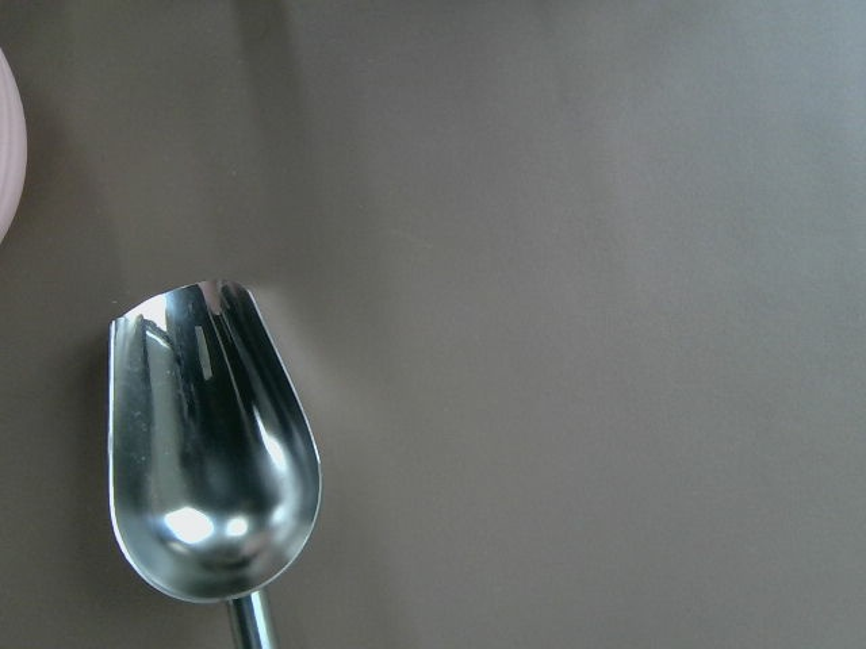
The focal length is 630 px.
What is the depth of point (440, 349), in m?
0.317
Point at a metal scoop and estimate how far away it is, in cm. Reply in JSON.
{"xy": [214, 479], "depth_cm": 29.4}
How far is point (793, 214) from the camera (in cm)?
31.3
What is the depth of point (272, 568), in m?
0.284
